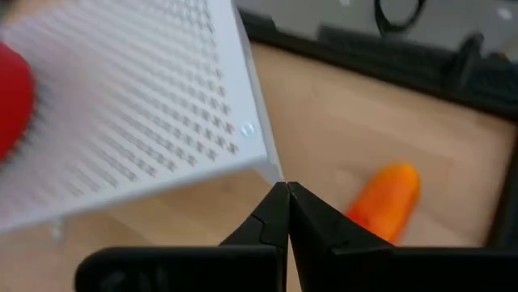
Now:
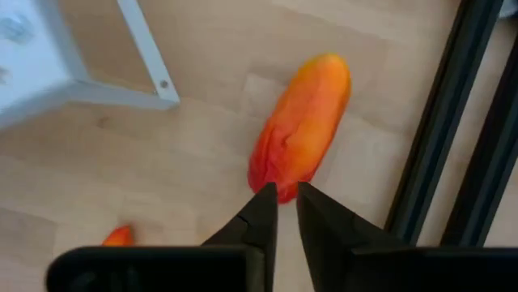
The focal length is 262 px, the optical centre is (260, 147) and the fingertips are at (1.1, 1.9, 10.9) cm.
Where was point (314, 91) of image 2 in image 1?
[391, 186]
